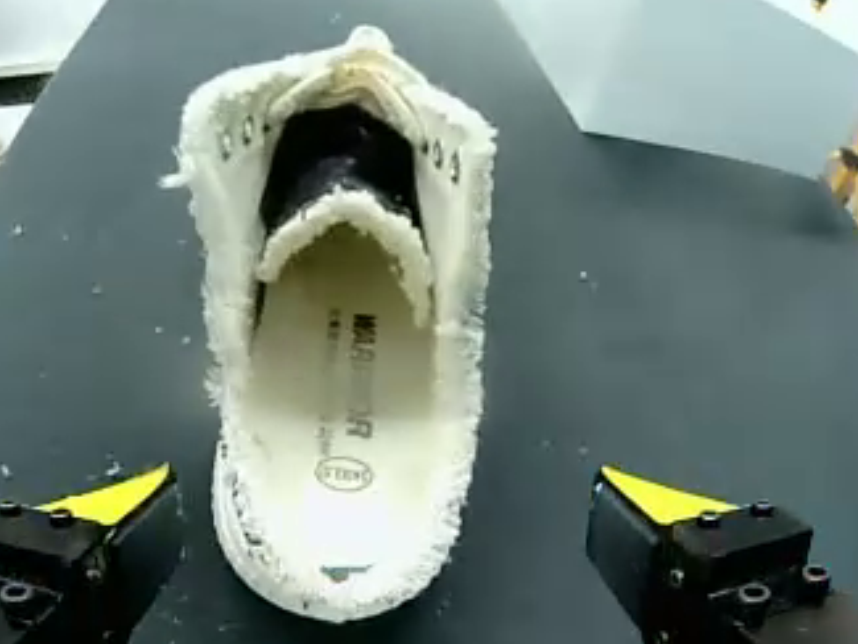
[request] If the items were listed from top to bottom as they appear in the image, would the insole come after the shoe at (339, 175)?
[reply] yes
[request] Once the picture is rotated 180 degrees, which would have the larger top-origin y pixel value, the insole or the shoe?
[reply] the shoe
